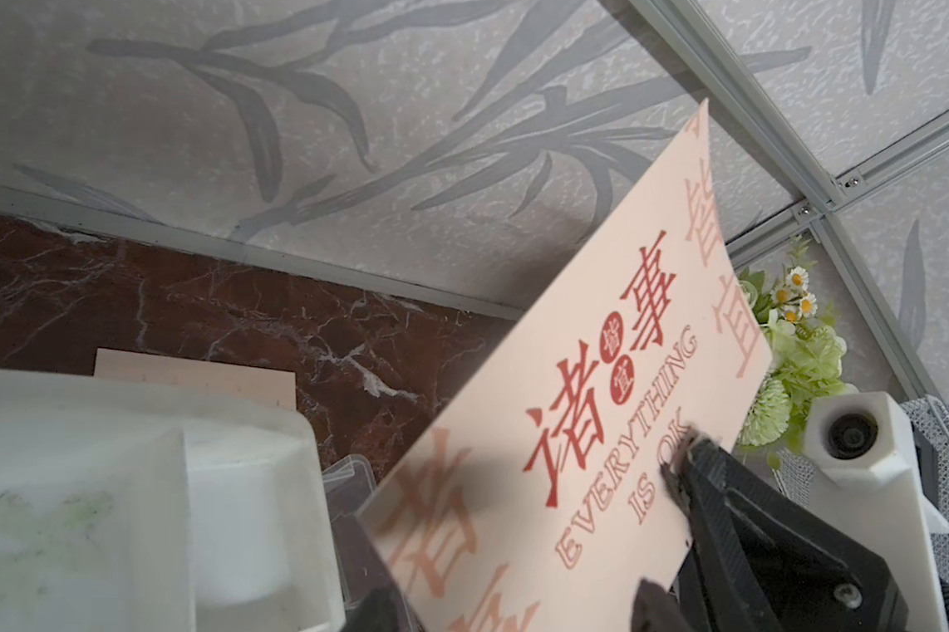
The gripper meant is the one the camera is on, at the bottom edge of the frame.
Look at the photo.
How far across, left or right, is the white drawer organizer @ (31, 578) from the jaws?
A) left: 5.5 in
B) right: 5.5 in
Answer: A)
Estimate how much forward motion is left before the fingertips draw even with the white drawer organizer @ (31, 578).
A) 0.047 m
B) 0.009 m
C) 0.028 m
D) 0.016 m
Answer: A)
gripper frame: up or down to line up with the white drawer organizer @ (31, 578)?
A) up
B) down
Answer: B)
